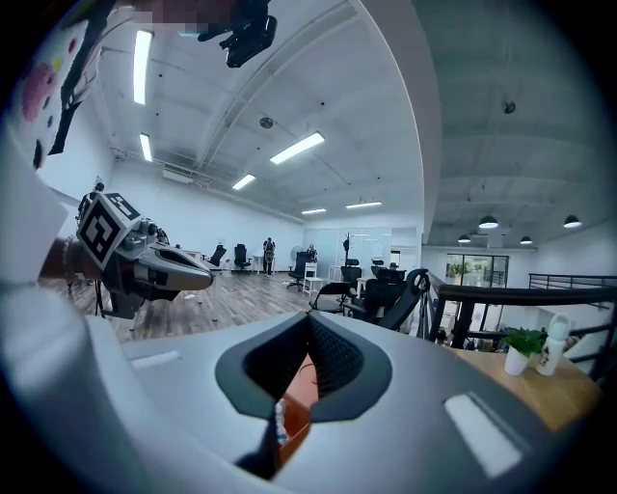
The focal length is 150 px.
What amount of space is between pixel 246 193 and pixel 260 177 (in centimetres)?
85.4

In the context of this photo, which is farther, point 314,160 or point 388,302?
point 314,160

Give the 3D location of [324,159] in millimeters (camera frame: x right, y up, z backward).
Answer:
(412, 2206, -3622)

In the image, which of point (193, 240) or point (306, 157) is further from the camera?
point (193, 240)

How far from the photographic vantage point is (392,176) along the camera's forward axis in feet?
12.522

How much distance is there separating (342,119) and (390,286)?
2.939 m

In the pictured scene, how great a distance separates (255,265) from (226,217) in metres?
2.236

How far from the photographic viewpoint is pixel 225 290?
3009 mm

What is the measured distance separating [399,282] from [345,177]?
386.7 cm

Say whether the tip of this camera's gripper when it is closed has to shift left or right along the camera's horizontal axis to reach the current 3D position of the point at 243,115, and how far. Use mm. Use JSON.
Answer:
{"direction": "left", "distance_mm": 1305}

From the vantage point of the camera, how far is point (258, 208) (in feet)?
19.295

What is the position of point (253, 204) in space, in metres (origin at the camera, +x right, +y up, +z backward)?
(-2.134, 1.442, -5.293)

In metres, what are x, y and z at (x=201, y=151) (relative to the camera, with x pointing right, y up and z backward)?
(-2.924, 2.435, -3.060)

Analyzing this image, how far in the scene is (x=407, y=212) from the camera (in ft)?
14.910

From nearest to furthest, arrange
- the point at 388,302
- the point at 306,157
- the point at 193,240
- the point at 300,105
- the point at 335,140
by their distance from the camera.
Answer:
1. the point at 388,302
2. the point at 300,105
3. the point at 335,140
4. the point at 306,157
5. the point at 193,240

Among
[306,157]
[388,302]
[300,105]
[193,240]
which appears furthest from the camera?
[193,240]

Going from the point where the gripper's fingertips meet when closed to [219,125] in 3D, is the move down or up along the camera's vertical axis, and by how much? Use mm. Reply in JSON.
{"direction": "up", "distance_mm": 2316}

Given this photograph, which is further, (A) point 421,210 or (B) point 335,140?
(A) point 421,210

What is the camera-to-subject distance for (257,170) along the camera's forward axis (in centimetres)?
437.7

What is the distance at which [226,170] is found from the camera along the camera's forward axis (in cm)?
436.7

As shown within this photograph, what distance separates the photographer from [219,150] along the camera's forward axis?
332.5cm

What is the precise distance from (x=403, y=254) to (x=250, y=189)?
6.041 metres

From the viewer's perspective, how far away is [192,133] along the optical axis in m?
2.442

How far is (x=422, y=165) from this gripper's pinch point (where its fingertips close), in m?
1.922

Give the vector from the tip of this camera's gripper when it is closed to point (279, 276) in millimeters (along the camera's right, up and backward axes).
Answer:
(-1171, -1308, -5501)

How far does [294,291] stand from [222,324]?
234.2cm

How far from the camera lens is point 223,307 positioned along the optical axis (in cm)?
218.9
